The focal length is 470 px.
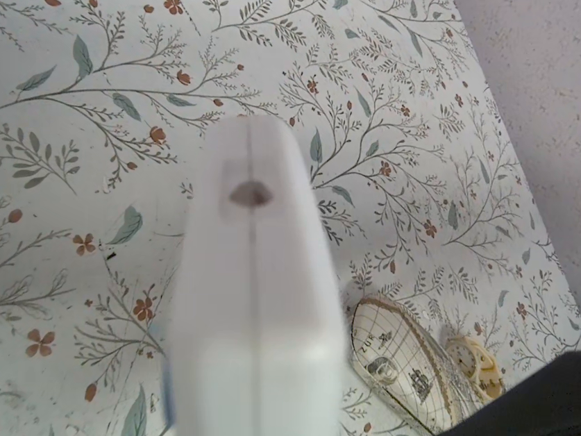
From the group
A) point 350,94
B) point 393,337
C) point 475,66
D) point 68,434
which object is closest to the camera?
point 68,434

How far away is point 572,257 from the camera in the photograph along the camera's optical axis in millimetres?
689

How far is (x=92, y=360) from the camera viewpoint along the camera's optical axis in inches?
9.96

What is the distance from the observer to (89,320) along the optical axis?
10.11 inches

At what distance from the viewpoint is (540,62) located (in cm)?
68.0

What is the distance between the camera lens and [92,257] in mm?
267

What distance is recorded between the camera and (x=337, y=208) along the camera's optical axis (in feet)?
1.33

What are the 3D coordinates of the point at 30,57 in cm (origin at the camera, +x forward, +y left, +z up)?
(27.4, 15.9, 9.2)

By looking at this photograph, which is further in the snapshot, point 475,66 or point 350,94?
point 475,66

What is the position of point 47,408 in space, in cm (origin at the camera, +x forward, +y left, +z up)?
(23.4, 12.3, -8.9)

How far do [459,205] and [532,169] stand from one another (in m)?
0.25

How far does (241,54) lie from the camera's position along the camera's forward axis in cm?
38.6

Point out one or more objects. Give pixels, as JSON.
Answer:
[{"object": "remote", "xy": [253, 359]}]

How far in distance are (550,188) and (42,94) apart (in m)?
0.68

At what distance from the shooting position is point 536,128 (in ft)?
2.29

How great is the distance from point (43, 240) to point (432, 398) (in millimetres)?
287

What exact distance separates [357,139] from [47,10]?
11.04 inches

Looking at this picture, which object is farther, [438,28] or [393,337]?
[438,28]
